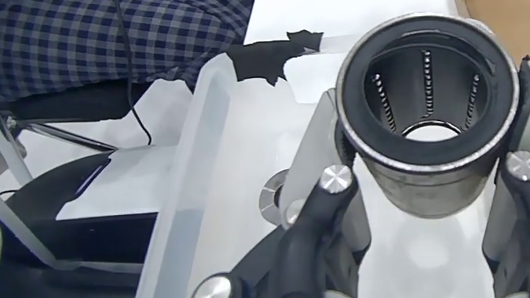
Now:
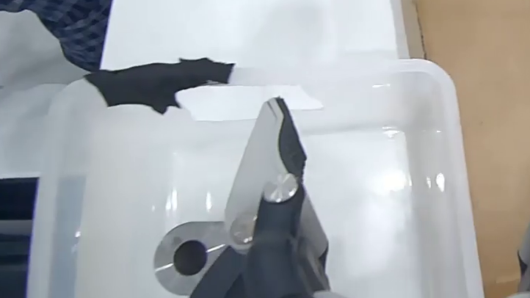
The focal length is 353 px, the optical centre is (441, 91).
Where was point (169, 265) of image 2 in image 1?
[268, 207]
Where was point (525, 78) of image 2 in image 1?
out of view
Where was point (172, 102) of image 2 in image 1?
[281, 73]
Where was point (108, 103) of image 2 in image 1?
[238, 78]
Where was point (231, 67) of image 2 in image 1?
[321, 35]
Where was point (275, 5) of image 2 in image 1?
[359, 33]
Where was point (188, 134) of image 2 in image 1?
[291, 127]
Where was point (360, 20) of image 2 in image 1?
hidden
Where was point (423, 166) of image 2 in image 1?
hidden
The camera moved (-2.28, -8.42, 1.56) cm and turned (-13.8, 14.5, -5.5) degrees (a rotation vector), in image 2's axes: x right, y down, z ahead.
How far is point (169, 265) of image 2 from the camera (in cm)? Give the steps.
Match in image 1: (268, 207)
Lens distortion: too large to triangulate
Depth by eye ≈ 18.3 cm
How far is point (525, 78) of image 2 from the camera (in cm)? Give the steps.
Match in image 1: out of view, so can't triangulate
Depth by eye ≈ 31.6 cm
